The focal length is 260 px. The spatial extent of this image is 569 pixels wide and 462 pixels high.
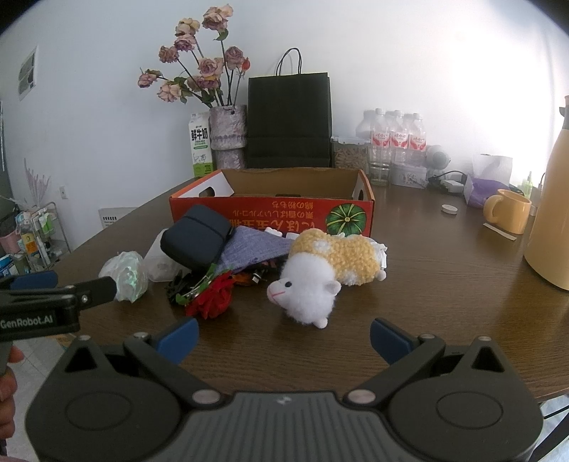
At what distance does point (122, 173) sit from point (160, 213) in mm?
765

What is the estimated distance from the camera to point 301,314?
0.237 m

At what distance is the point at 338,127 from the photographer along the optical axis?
31.37 inches

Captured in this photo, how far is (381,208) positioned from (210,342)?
457 millimetres

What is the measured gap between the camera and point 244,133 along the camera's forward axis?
794mm

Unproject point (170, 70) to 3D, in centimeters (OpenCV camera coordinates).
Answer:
(-45.8, -74.2, 79.2)

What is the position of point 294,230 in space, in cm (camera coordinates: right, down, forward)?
(1.5, -3.9, 40.2)

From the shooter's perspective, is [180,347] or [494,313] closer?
[180,347]

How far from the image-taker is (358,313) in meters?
0.269

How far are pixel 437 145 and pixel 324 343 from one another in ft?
2.620

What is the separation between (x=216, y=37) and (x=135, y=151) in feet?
2.043

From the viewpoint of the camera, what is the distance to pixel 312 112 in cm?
68.9

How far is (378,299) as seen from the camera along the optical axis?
0.287m

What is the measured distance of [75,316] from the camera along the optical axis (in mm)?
122

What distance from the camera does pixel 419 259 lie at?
1.169 feet

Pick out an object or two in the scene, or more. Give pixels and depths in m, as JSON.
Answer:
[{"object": "plush sheep", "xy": [327, 269], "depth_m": 0.258}, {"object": "red artificial flower", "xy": [213, 297], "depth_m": 0.249}, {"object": "dark blue case", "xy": [195, 236], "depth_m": 0.306}, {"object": "open orange cardboard box", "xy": [274, 213], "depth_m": 0.392}, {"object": "crumpled plastic bag", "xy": [124, 272], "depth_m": 0.267}, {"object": "purple cloth", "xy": [253, 248], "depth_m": 0.334}]

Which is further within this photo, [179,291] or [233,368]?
[179,291]

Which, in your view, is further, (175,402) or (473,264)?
(473,264)
